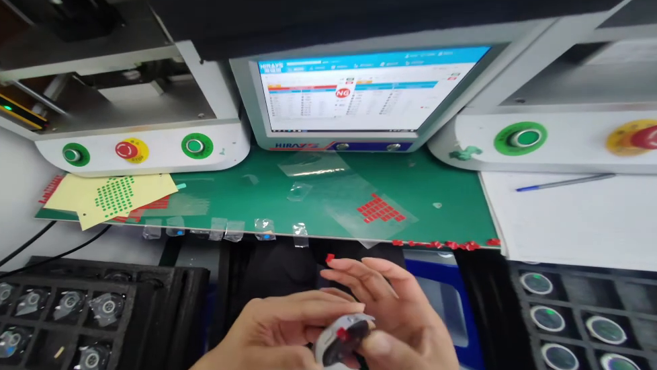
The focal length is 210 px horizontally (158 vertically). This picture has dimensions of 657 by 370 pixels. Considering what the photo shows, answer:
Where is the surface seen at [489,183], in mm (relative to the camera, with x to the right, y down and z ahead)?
(240, 1, 432)

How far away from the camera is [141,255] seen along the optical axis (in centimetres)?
59.2

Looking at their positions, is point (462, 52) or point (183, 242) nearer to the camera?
point (462, 52)

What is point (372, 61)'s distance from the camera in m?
0.260

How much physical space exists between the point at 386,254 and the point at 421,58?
35.3 cm

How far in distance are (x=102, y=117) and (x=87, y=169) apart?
0.138 m

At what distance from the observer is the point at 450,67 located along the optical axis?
0.281 metres

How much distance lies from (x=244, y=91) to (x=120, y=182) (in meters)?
0.356

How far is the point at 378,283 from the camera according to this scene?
0.197 meters

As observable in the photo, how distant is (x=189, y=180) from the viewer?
14.51 inches

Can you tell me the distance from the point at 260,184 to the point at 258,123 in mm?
135

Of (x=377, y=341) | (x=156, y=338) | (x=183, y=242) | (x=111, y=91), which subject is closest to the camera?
(x=377, y=341)

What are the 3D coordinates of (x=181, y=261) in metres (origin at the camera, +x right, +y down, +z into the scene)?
(-0.666, 0.469, 0.819)

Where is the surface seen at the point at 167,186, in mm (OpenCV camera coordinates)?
(-310, -1, 355)

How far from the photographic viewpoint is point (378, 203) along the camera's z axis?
38.9 cm

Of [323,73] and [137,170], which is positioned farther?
[137,170]

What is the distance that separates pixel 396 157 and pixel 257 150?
26.2 centimetres

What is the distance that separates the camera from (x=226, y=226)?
12.89 inches

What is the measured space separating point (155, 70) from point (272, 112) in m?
0.276

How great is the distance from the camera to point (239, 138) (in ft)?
1.168

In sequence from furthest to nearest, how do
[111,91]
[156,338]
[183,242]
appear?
[183,242]
[111,91]
[156,338]

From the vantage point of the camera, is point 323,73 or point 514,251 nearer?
point 323,73

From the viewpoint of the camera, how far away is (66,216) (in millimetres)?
295
